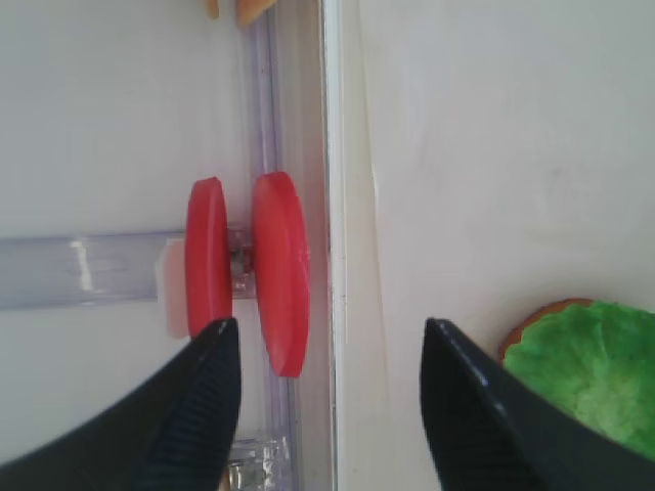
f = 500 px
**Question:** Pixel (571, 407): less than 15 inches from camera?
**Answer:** yes

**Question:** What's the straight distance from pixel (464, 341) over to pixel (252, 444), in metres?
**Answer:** 0.196 metres

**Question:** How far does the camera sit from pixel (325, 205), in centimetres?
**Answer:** 24.7 centimetres

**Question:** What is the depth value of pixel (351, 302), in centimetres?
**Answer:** 25.7 centimetres

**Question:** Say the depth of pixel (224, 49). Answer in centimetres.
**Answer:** 23.2 centimetres

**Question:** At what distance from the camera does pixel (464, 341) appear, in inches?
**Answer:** 4.1 inches

